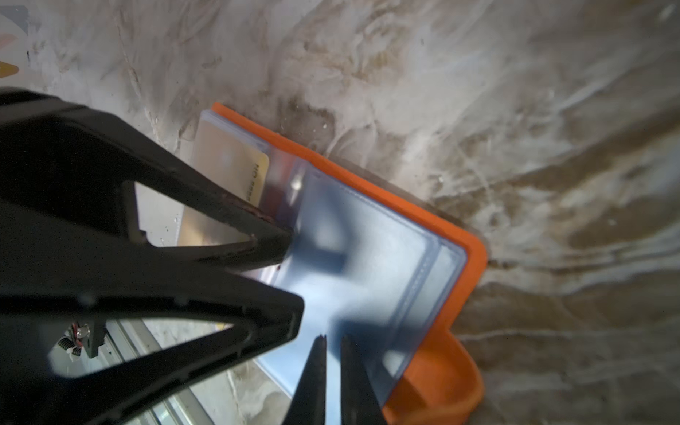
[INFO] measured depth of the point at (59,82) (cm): 27.7
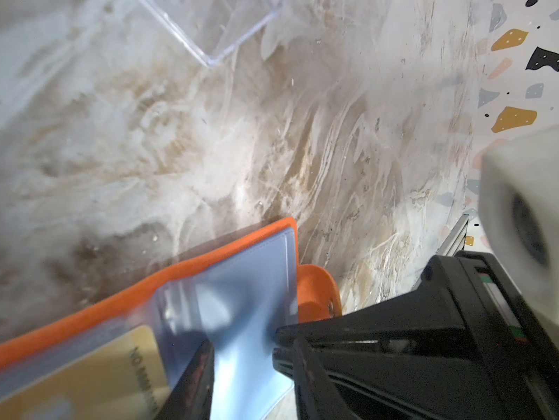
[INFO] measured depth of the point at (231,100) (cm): 9.3
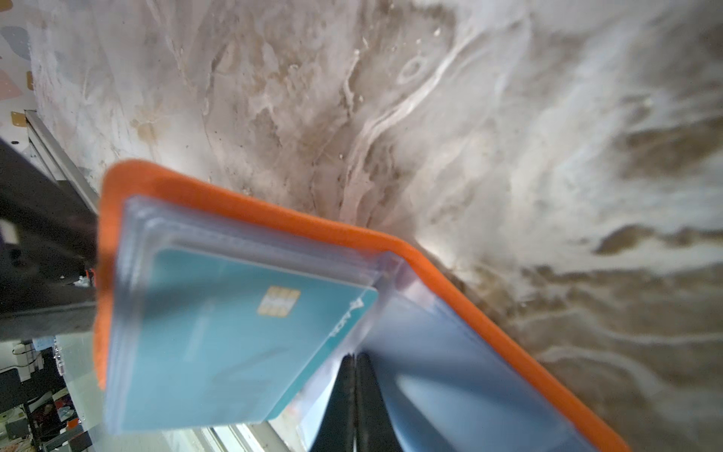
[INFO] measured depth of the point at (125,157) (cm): 20.6
